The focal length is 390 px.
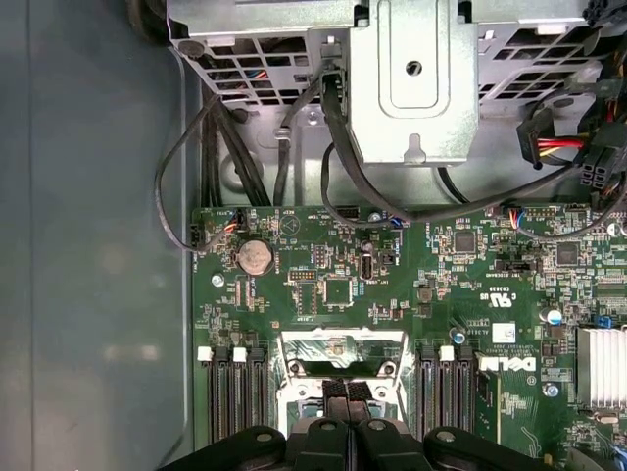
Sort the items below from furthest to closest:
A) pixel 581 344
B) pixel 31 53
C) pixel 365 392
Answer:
pixel 581 344, pixel 365 392, pixel 31 53

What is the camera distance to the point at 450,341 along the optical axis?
226mm

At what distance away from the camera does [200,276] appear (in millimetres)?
237

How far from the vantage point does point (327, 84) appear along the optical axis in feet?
0.555

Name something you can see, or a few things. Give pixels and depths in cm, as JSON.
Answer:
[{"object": "grey drive cage", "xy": [411, 79], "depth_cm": 14.6}]

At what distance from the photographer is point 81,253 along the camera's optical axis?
0.139 metres

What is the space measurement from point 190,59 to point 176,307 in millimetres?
131

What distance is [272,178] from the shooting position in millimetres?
249

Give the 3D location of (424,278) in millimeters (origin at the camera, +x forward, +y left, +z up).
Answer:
(227, -65, -22)

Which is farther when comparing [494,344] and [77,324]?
[494,344]

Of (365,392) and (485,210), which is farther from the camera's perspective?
(485,210)

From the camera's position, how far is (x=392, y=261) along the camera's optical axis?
8.83 inches

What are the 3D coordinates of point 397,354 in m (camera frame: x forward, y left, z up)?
(0.227, -0.049, -0.067)

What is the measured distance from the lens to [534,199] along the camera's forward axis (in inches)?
9.17

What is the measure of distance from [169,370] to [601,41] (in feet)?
0.847

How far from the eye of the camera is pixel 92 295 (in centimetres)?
14.5

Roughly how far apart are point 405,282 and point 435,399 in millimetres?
70

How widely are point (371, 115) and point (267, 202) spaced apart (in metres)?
0.113
